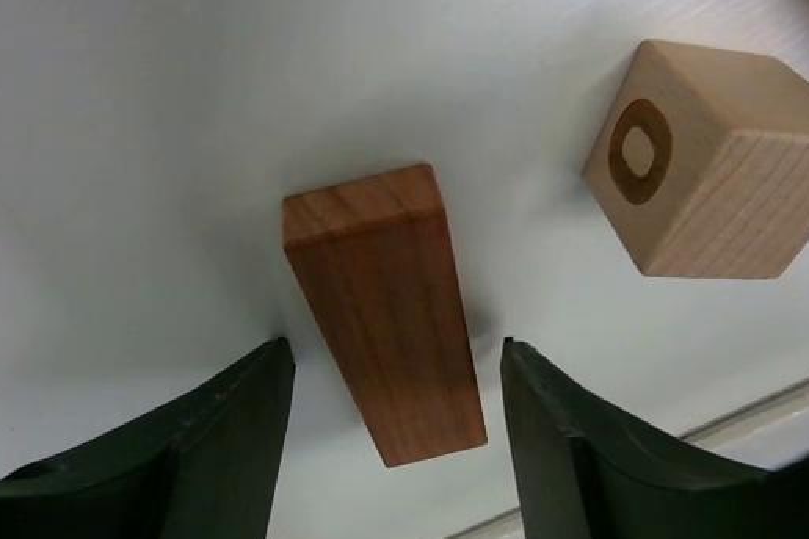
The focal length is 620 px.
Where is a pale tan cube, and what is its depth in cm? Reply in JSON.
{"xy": [723, 160], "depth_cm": 9.1}
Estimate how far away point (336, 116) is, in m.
0.11
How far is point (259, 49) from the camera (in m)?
0.10
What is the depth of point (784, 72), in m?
0.11
